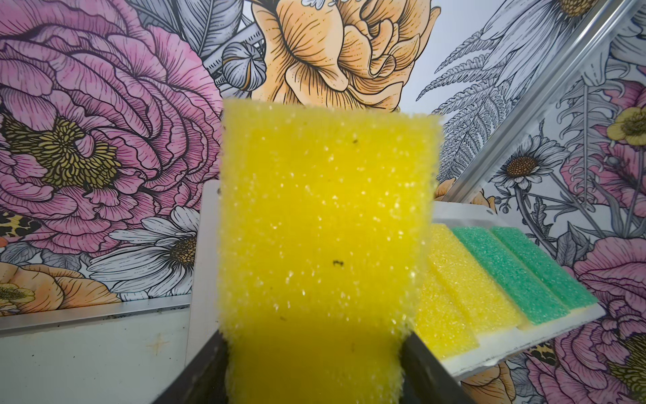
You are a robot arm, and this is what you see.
**Question:** For alignment with the green sponge at [526, 289], is a rightward move of the end effector required? Answer yes or no.
**Answer:** yes

**Question:** Moving forward 40 millimeters along where it's aimed, does the hand stay short of the yellow rectangular foam sponge at [483, 302]? Answer yes or no.
**Answer:** yes

**Question:** Tell me which way, left or right, the TCP should go for the yellow rectangular foam sponge at [483, 302].
**Answer:** right

**Question:** How far forward until the jaws are level with the green sponge at [526, 289]? Give it in millimeters.
**Answer:** 119 millimeters

